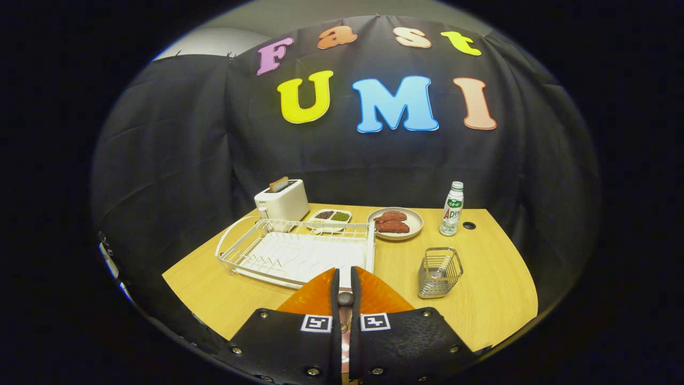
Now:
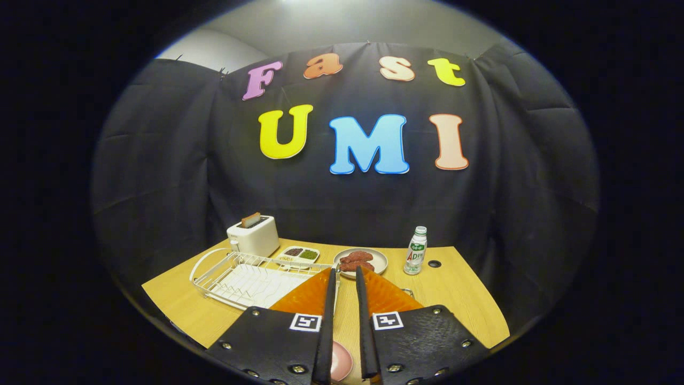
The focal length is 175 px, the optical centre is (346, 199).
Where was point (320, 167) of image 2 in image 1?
[346, 127]
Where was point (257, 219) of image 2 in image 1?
[285, 183]
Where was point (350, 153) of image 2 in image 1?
[377, 112]
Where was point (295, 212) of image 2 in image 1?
[324, 174]
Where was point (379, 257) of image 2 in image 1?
[413, 217]
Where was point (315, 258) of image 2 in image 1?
[347, 219]
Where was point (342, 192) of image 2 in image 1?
[371, 150]
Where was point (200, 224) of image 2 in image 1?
[224, 200]
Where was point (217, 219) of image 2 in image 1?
[242, 192]
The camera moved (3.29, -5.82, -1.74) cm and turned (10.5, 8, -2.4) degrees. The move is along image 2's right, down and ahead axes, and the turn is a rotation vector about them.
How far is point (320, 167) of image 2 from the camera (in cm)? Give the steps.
In image 1: (346, 127)
Lens distortion: too large to triangulate
Depth ≈ 77.3 cm
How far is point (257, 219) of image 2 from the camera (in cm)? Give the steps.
In image 1: (285, 183)
Lens distortion: too large to triangulate
Depth ≈ 66.4 cm
